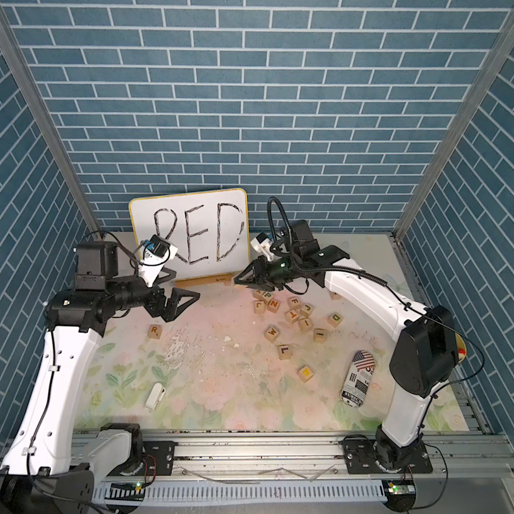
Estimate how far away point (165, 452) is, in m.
0.756
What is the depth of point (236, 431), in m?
0.820
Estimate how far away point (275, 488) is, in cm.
71.9
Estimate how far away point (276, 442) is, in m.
0.790
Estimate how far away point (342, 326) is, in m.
0.983
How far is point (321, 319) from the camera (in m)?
0.989
